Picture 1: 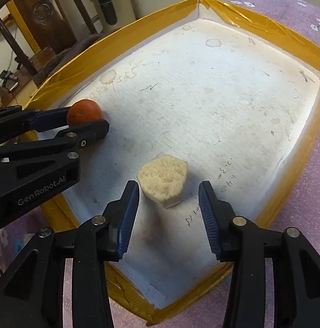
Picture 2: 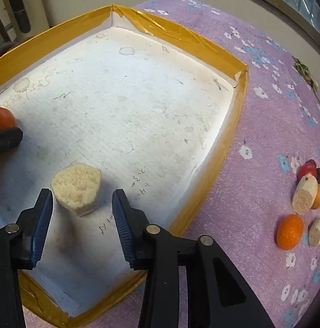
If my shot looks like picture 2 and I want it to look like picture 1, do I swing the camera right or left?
Left.
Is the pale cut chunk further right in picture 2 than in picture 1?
No.
